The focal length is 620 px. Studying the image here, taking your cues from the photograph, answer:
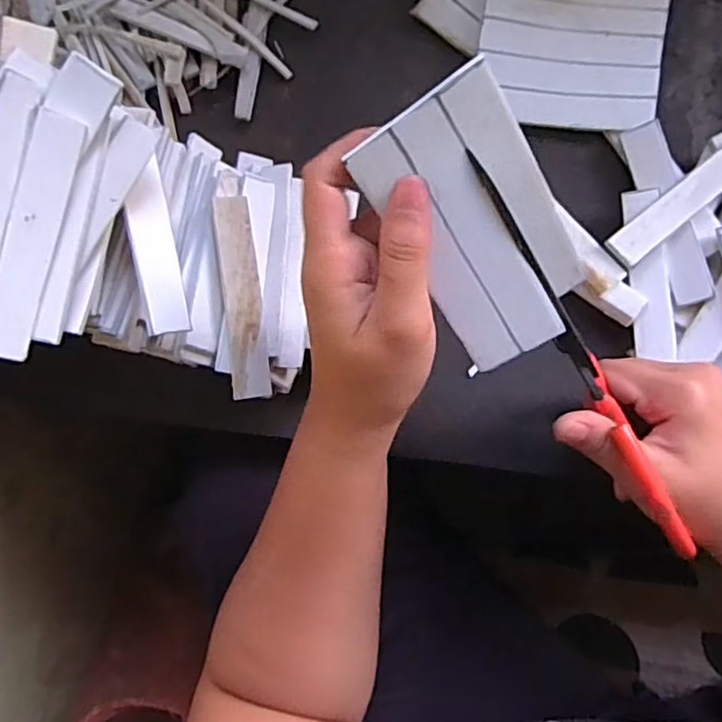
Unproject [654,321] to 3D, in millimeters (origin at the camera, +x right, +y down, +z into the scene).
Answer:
(163, -22, 346)

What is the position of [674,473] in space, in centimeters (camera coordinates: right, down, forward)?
(13.7, 4.9, 27.2)

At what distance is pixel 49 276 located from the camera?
0.27 m

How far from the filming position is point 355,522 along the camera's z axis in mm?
303

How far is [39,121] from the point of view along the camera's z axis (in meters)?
0.26

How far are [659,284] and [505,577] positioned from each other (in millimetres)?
280

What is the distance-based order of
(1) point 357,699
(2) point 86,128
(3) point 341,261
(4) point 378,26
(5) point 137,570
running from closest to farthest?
(3) point 341,261
(2) point 86,128
(1) point 357,699
(4) point 378,26
(5) point 137,570

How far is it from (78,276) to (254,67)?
0.20m

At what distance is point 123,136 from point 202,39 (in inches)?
5.91

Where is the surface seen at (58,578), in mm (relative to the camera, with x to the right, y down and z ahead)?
(-289, 208, 595)

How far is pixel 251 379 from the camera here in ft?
1.10

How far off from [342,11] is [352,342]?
0.27 metres

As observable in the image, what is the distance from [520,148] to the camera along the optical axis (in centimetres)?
23.5

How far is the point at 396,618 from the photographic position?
0.45 metres

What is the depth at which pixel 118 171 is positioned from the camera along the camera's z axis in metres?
0.29

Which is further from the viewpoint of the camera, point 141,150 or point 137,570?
point 137,570

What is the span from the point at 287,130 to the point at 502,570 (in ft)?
1.24

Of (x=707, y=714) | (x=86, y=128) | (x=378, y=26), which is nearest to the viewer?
(x=86, y=128)

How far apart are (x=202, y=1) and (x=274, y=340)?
0.786 ft

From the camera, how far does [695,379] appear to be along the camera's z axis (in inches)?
11.15

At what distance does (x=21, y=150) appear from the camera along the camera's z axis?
0.856ft

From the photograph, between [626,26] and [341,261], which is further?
[626,26]
